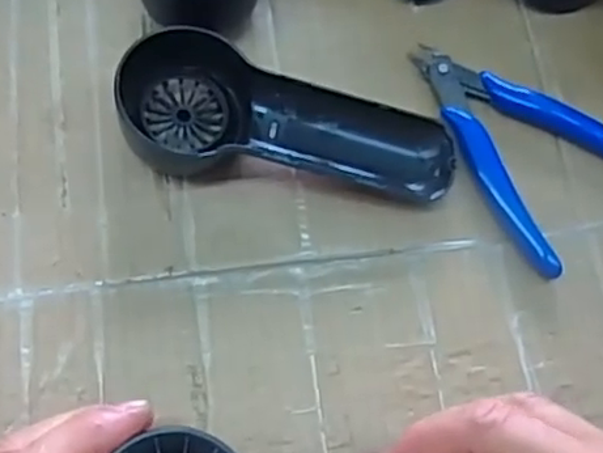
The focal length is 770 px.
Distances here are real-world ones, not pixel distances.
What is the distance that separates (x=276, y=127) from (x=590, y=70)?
6.35 inches

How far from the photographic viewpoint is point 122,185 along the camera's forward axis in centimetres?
35.3

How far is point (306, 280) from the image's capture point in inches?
13.42

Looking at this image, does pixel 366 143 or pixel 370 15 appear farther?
pixel 370 15

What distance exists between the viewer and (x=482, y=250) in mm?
351

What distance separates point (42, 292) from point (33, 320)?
0.013 m

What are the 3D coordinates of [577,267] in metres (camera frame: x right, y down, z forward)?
(0.124, 0.019, 0.351)

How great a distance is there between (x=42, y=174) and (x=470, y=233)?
0.647ft

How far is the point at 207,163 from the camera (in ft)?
1.159

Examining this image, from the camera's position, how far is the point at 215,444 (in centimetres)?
25.5

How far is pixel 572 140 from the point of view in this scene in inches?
14.61

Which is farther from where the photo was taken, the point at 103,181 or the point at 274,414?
the point at 103,181

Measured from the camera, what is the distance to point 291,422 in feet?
1.048

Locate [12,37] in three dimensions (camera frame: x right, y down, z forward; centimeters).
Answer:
(-14.2, -9.3, 37.5)

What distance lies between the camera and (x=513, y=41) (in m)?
0.392

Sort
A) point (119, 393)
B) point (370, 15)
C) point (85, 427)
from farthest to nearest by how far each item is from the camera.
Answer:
1. point (370, 15)
2. point (119, 393)
3. point (85, 427)

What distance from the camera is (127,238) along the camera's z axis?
34.5 cm

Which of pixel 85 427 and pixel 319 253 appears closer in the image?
pixel 85 427

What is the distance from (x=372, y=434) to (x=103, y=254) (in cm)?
14.0

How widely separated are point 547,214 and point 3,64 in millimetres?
267

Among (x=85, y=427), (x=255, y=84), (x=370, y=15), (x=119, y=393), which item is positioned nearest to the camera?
(x=85, y=427)

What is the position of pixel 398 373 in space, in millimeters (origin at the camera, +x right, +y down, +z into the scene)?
(41, 62, 329)

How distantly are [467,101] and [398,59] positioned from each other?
4.0cm
